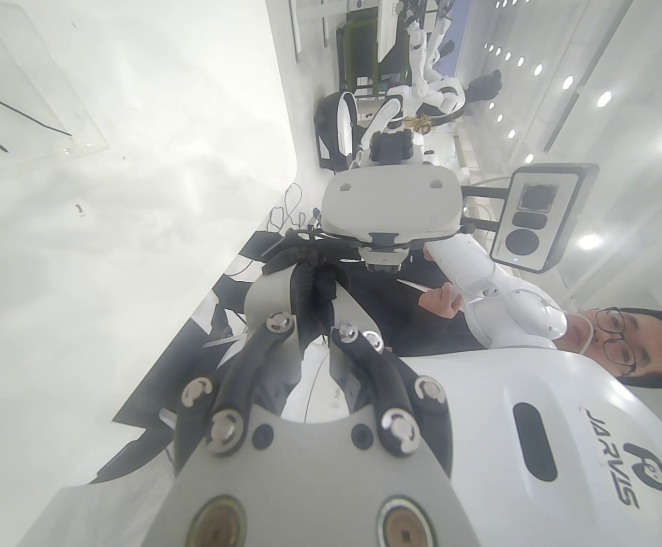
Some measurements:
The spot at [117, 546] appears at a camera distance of 936 mm.
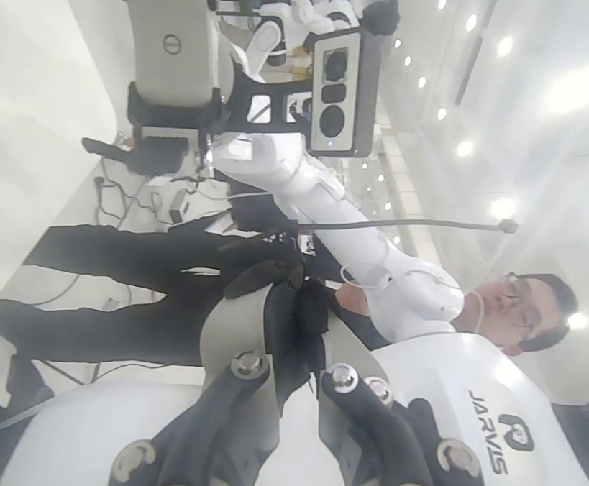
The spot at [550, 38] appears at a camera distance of 4105 mm.
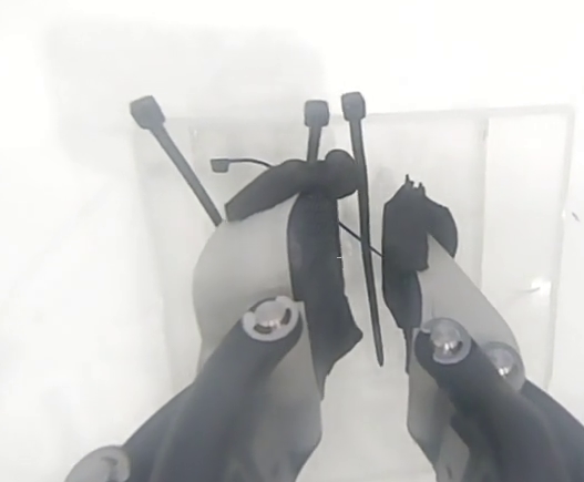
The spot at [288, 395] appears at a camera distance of 91 mm.
